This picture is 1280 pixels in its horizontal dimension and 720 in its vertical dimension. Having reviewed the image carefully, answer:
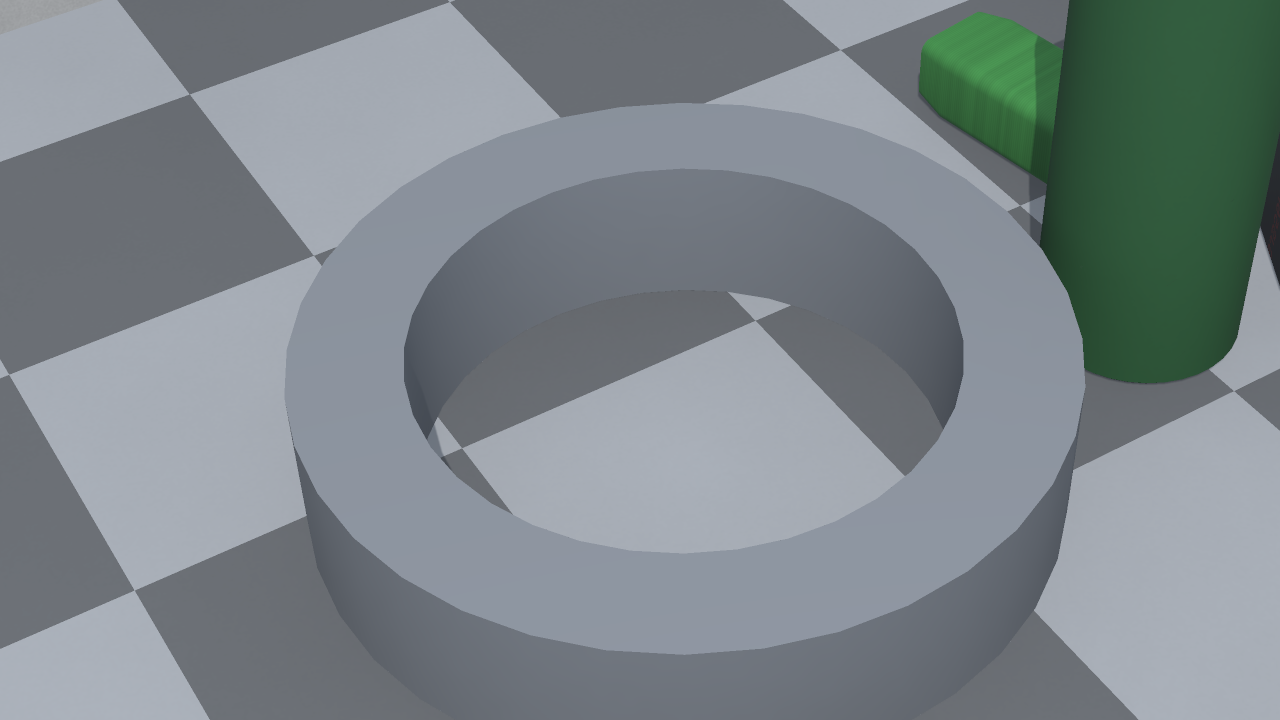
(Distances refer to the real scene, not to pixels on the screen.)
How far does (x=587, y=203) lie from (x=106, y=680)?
9.8 cm

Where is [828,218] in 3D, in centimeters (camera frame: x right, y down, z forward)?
(2.8, -2.1, 33.6)

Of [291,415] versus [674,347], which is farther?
[674,347]

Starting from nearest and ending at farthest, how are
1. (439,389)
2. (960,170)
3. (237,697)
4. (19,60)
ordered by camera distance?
(237,697) < (439,389) < (960,170) < (19,60)

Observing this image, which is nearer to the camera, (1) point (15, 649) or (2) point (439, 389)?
(1) point (15, 649)

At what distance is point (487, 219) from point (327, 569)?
0.190 feet

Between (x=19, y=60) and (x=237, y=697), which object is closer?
(x=237, y=697)

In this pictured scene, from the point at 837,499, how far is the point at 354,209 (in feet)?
0.326

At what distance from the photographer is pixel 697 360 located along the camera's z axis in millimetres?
343

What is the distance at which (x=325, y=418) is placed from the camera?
0.302 m

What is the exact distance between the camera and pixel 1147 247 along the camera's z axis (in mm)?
318

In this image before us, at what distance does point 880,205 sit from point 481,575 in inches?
3.47

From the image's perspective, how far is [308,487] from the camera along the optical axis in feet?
0.979

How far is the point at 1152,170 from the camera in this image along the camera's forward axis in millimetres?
309

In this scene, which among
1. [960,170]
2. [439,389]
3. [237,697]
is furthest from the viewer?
[960,170]

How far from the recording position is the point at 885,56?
0.398 metres

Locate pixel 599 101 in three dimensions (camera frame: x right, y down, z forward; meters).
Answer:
(-0.007, -0.044, 0.391)

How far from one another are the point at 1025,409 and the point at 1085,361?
0.134 feet

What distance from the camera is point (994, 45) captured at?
0.376 m

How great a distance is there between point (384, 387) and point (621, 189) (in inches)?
2.14

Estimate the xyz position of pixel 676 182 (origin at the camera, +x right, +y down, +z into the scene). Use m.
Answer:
(0.005, -0.026, 0.340)

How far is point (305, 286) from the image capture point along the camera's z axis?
0.358m

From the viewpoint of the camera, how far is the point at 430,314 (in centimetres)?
32.5
